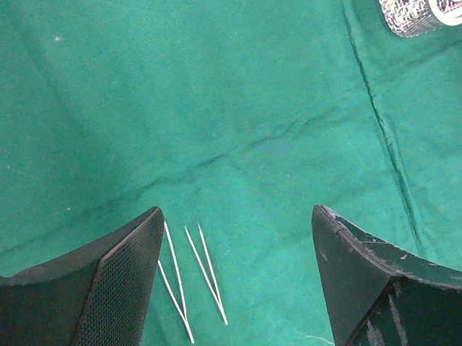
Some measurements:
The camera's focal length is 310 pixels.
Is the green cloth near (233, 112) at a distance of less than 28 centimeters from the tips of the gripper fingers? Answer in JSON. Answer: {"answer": true}
